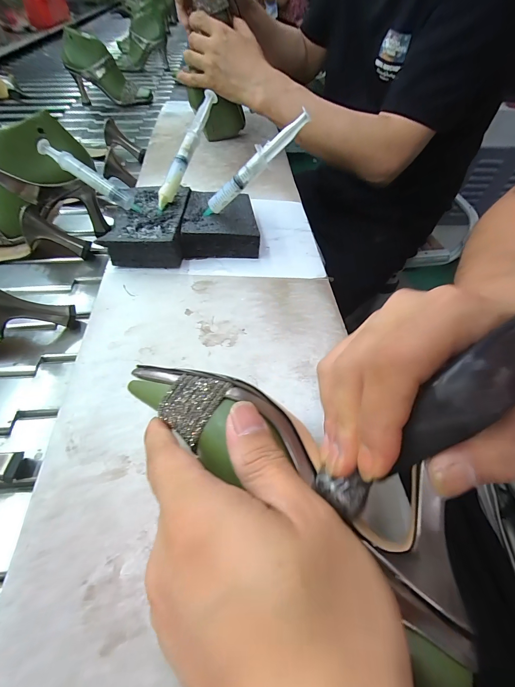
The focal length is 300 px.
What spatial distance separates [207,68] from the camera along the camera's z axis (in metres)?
0.473

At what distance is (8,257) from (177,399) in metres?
0.432

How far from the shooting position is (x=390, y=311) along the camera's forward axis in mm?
156

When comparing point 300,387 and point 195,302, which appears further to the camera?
point 195,302

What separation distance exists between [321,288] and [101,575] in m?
0.295

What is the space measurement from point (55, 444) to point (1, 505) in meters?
0.087

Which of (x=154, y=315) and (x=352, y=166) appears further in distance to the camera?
(x=352, y=166)

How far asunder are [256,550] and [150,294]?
10.65 inches

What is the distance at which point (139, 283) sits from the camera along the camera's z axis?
1.056ft

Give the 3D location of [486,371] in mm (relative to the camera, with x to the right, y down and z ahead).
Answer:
(87, 11, 113)

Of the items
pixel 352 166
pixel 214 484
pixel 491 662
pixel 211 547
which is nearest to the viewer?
pixel 211 547

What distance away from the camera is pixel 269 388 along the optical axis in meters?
0.250

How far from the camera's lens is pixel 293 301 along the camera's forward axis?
31.2cm

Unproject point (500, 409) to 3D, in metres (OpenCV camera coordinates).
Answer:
(0.087, 0.024, 0.107)

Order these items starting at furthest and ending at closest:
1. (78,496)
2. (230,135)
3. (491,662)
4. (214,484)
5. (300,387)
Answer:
(230,135) → (491,662) → (300,387) → (78,496) → (214,484)

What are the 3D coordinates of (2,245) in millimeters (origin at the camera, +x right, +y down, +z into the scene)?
(-373, -143, 435)

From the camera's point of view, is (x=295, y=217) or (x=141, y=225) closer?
(x=141, y=225)

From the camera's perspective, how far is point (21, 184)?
0.387 m

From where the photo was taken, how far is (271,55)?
65.0 cm

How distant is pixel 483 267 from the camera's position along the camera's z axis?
239 mm

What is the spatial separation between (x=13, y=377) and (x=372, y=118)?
23.71 inches

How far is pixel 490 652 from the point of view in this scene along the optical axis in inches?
11.07

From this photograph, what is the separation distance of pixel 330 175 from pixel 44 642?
760mm
